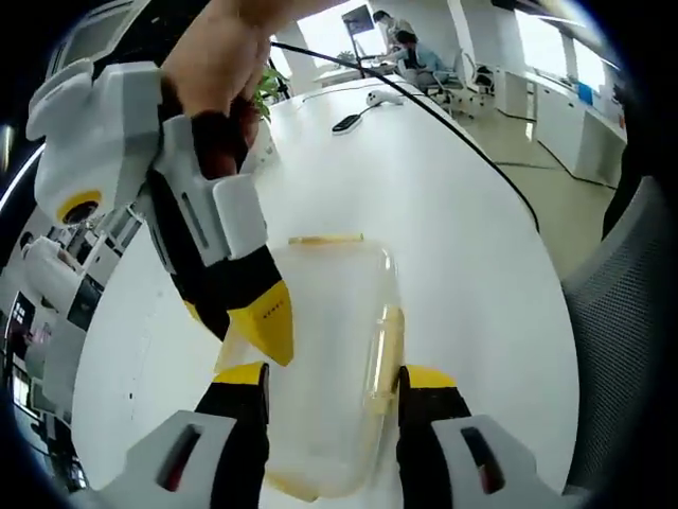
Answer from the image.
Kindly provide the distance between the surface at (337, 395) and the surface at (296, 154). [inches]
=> 20.2 in.
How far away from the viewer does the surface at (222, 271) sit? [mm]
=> 82 mm.
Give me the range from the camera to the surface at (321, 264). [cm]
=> 26.1 cm.
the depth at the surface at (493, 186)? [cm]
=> 25.8 cm.
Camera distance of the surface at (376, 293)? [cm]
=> 21.9 cm.
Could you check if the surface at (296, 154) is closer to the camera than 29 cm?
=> No.
